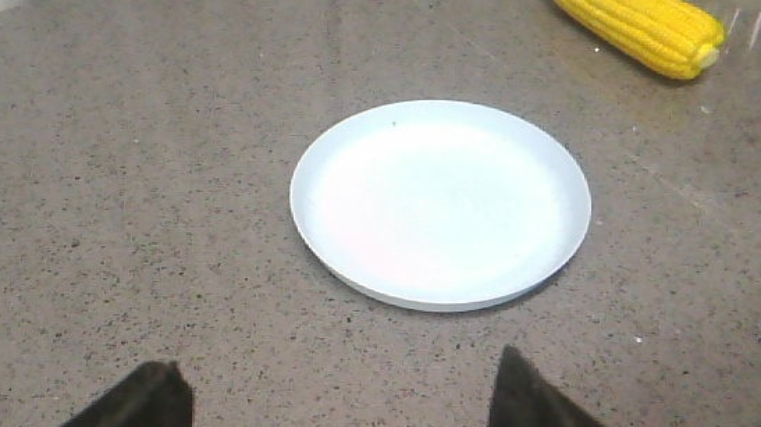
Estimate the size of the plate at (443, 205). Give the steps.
True span ≈ 18.1 cm
Edge pixels: (291, 205), (590, 205)
Span in the image = 590 − 291 = 299 px
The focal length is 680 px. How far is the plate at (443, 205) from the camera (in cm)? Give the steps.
Distance = focal length × true span ÷ span in the image = 680 × 18.1 ÷ 299 = 41.2 cm
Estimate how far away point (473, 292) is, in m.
0.38
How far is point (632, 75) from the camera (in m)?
0.53
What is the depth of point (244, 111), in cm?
51.5
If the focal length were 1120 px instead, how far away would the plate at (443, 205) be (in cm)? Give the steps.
Distance = focal length × true span ÷ span in the image = 1120 × 18.1 ÷ 299 = 67.8 cm
